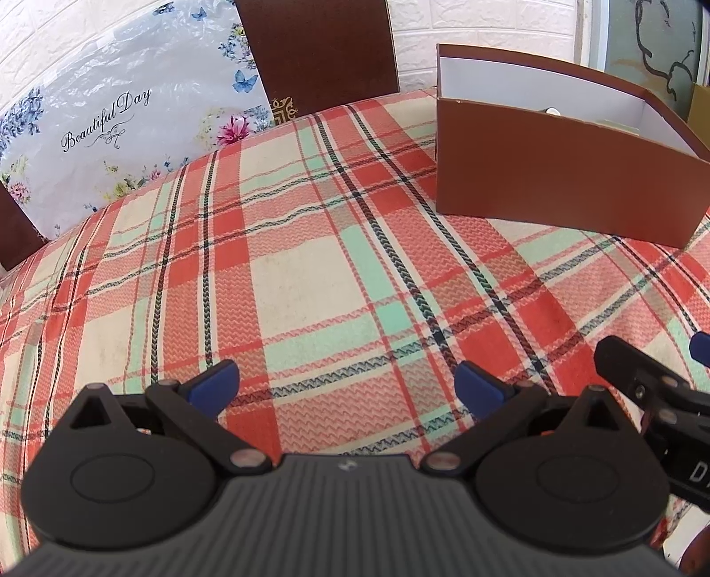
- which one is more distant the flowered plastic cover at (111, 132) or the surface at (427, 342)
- the flowered plastic cover at (111, 132)
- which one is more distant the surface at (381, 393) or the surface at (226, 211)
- the surface at (226, 211)
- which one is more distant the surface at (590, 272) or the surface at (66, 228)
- the surface at (66, 228)
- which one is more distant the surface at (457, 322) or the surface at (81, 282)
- the surface at (81, 282)
